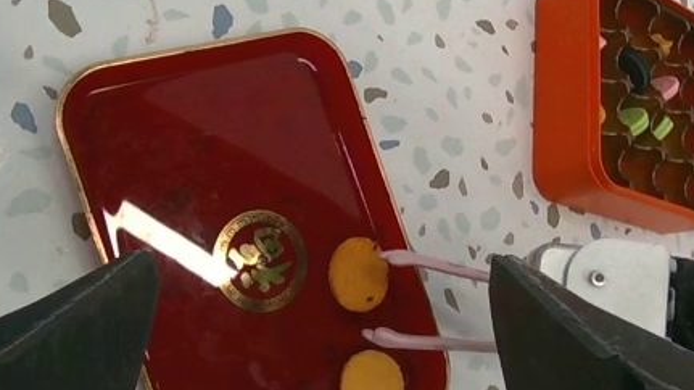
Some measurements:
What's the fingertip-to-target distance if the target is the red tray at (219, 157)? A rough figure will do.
The fingertips are 21 cm from the red tray at (219, 157).
